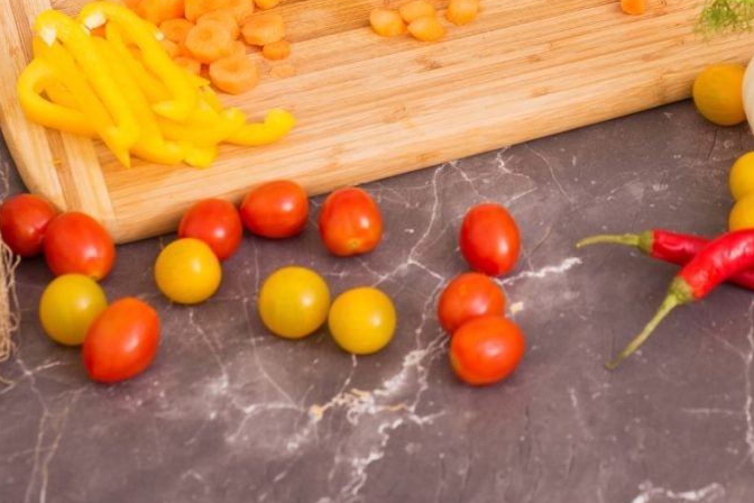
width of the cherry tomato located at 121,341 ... 27 millimetres
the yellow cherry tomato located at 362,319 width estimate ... 26 millimetres
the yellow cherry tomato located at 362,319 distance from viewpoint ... 877 millimetres
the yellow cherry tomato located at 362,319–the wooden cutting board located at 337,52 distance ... 168 millimetres
